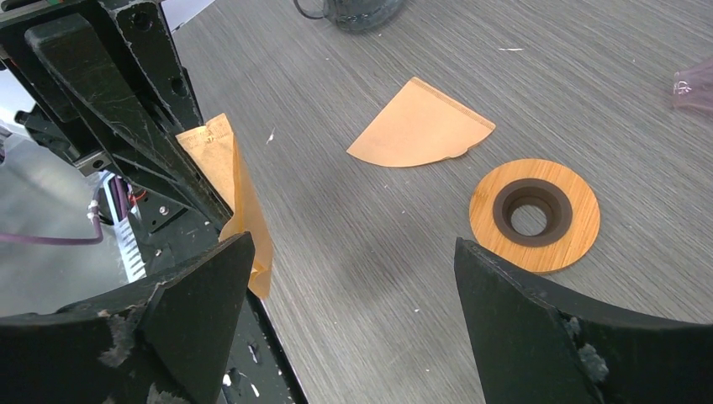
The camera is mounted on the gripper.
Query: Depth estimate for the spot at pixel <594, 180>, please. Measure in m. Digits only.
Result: 0.318
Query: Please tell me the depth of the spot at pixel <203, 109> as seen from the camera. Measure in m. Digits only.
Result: 0.510
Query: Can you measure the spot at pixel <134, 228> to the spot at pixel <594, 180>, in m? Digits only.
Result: 0.517
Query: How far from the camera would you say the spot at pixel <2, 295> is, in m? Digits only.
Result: 0.497
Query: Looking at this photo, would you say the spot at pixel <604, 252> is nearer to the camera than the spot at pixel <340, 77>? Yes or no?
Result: yes
